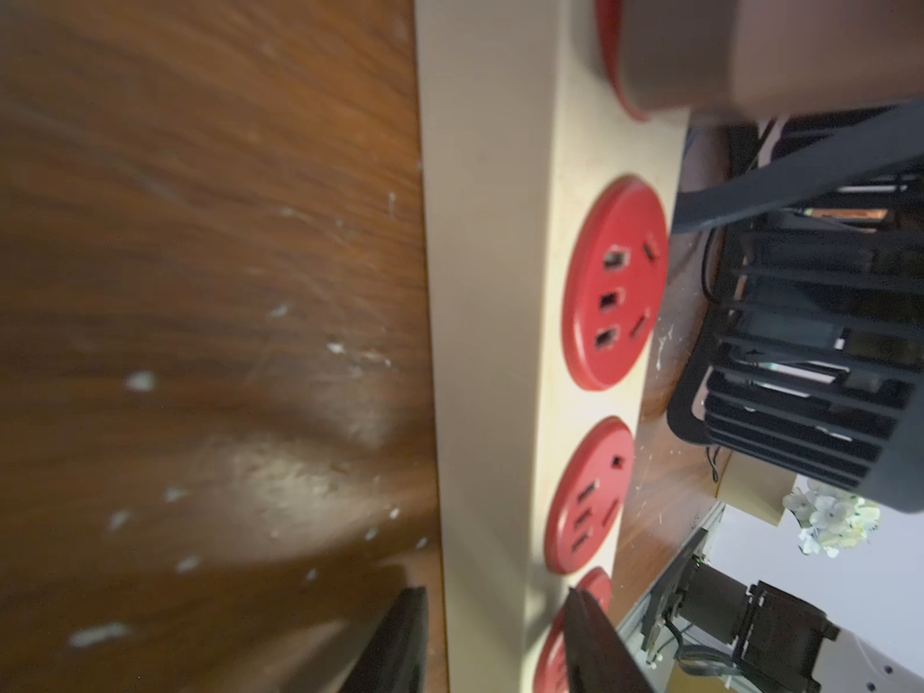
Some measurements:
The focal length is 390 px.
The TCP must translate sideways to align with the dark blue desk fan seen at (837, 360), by 10 centimetres right.
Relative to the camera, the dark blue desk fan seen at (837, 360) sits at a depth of 11 centimetres.
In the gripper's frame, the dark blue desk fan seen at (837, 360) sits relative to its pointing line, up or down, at 4 centimetres up.
